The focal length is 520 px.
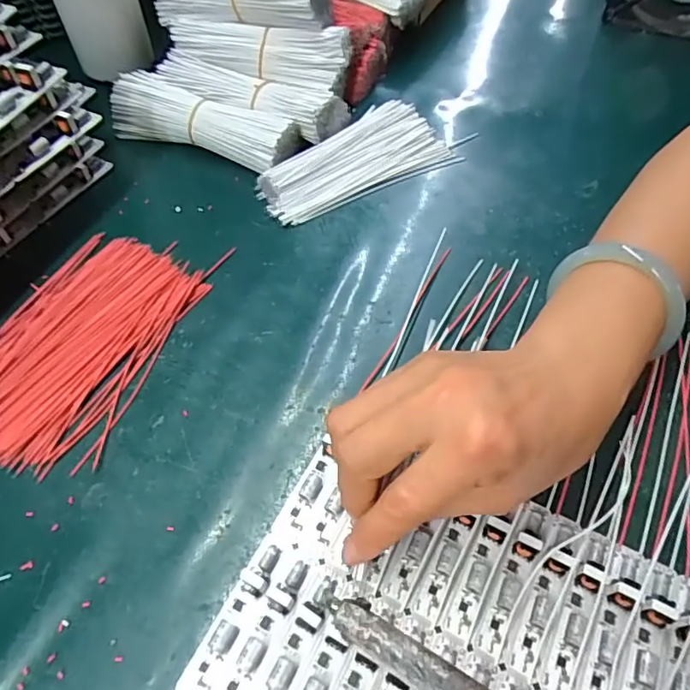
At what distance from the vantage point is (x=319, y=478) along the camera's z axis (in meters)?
0.269

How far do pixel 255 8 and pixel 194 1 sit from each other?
0.052 metres

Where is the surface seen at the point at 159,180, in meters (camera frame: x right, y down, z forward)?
(-0.139, -0.123, 0.392)

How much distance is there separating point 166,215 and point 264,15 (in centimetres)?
17.5

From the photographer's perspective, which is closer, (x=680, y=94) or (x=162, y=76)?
(x=162, y=76)

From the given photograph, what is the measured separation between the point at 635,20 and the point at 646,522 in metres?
0.481

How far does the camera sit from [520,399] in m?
0.205

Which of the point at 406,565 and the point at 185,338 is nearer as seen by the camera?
the point at 406,565

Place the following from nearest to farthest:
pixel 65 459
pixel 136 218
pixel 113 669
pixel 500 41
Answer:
pixel 113 669 < pixel 65 459 < pixel 136 218 < pixel 500 41

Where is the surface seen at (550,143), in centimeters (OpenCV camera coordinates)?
(16.6, -16.3, 42.5)

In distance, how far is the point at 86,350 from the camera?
304mm

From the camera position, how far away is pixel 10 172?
30.9 cm

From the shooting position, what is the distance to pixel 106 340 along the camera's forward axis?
31.0 cm

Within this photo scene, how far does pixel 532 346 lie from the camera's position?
0.816 feet

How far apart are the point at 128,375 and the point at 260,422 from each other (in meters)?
0.083

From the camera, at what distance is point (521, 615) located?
0.237m

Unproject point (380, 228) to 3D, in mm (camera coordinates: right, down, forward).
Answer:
(25, -83, 372)

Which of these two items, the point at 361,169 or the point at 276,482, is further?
the point at 361,169

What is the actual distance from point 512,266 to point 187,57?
302 mm

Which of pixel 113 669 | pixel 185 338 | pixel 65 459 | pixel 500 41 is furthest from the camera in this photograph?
pixel 500 41

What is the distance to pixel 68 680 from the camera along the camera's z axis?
0.224 metres

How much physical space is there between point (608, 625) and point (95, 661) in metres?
0.226

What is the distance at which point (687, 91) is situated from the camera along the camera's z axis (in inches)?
20.91
